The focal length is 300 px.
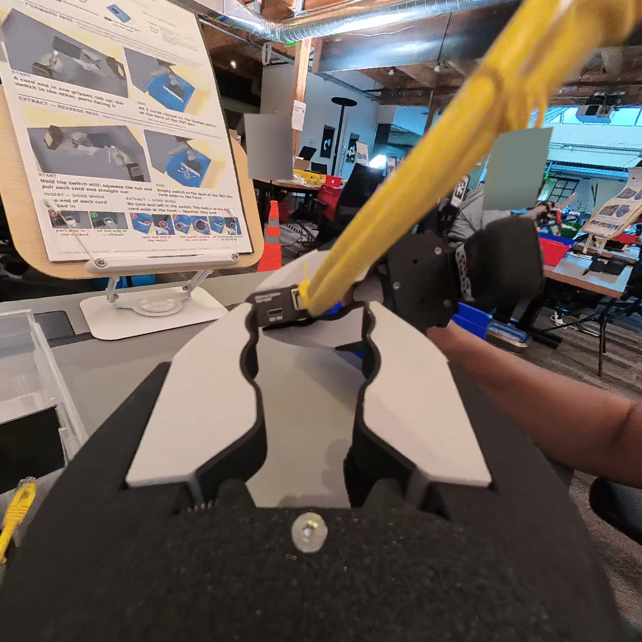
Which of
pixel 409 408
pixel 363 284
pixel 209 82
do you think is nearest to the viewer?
pixel 409 408

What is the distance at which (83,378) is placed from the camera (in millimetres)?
375

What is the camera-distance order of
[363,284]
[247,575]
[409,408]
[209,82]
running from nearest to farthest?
1. [247,575]
2. [409,408]
3. [363,284]
4. [209,82]

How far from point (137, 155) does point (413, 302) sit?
17.95 inches

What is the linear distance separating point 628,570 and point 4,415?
1671 mm

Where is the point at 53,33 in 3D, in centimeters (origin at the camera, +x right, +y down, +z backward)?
(-34.5, -37.0, -38.2)

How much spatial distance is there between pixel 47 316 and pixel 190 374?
570 millimetres

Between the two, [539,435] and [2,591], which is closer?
[2,591]

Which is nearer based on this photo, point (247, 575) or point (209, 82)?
point (247, 575)

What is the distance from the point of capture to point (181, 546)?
0.046m

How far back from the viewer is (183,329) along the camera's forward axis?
0.518 metres

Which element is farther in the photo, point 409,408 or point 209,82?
point 209,82

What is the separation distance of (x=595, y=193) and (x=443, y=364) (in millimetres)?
6842

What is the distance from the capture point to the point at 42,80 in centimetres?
36.7

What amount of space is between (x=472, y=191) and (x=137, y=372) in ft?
8.709

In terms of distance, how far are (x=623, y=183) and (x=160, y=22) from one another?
23.470 feet

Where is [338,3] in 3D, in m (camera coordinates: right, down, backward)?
(0.240, -4.476, -4.285)

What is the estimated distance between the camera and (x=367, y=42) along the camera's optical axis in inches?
176.95

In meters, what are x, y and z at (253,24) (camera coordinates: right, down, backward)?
(-1.007, -4.443, -4.520)

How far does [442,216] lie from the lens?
2699 millimetres

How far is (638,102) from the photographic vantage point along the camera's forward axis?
488.0 cm

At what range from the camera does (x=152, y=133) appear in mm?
446

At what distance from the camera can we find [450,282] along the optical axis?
229 millimetres
